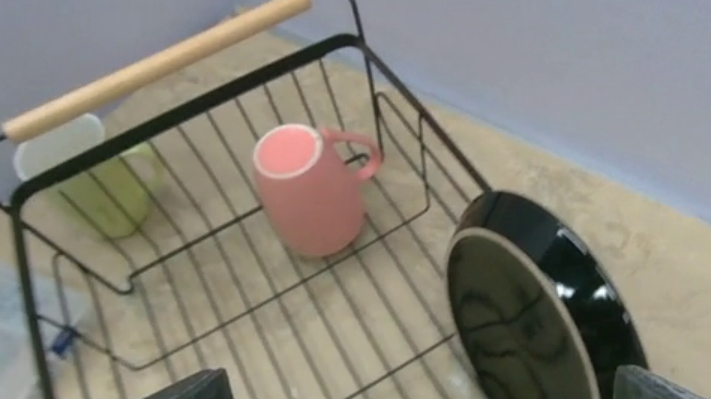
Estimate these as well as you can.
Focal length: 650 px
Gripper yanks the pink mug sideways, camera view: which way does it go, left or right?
Right.
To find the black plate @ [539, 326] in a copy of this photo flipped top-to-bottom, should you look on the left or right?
Right.
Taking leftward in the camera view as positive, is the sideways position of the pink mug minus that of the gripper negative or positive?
Positive.
